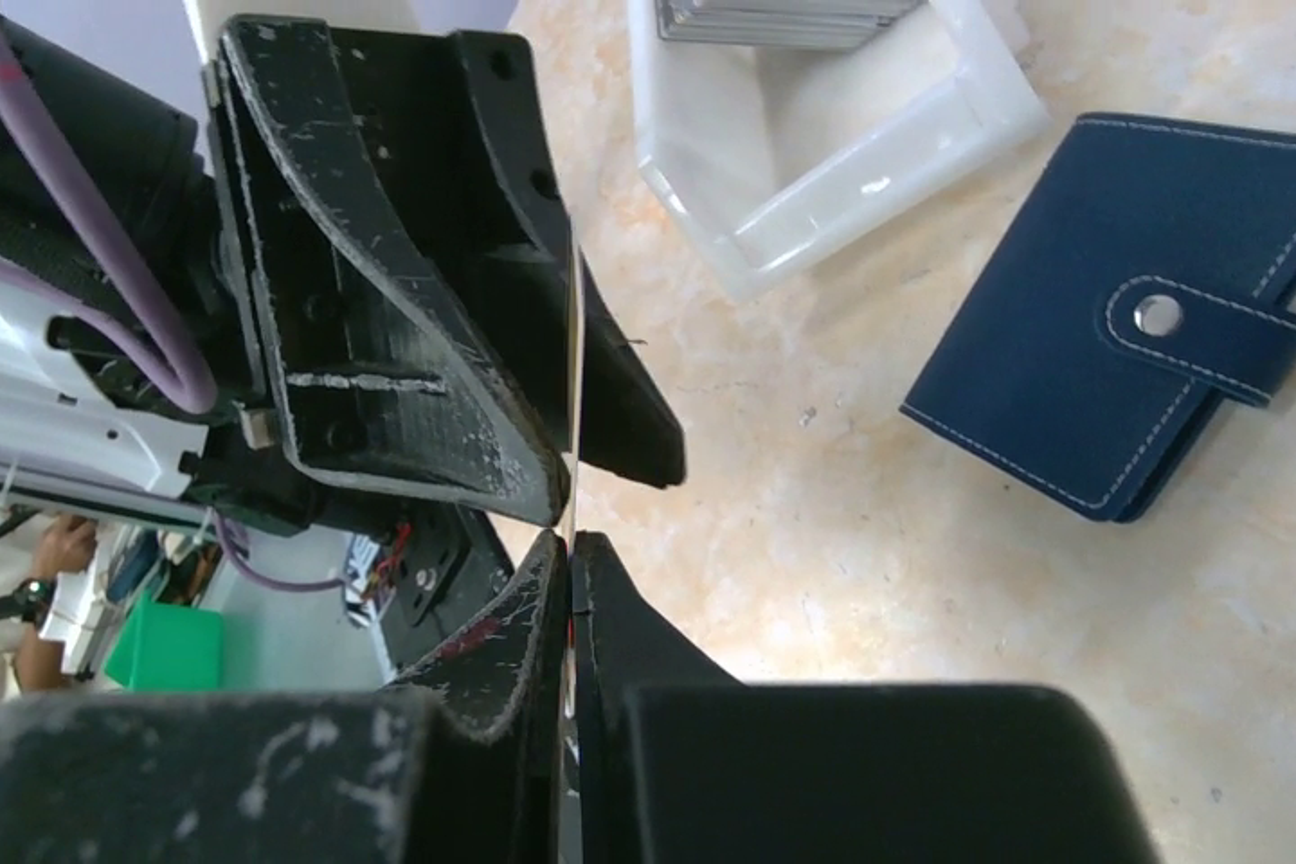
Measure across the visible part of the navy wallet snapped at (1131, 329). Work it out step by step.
Physical size ≈ 10.3 cm
Endpoints: (1035, 487), (1251, 132)
Size in pixels = sqrt((1251 - 1035)^2 + (487 - 132)^2) = 416 px
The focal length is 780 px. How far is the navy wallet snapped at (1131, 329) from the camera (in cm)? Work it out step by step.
Distance = focal length * physical size / size in pixels = 780 * 10.3 / 416 = 19.3 cm
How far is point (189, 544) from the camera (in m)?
0.889
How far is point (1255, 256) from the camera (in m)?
0.186
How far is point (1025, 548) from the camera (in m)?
0.227
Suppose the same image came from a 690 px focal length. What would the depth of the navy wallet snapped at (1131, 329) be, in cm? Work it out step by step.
Distance = focal length * physical size / size in pixels = 690 * 10.3 / 416 = 17.1 cm
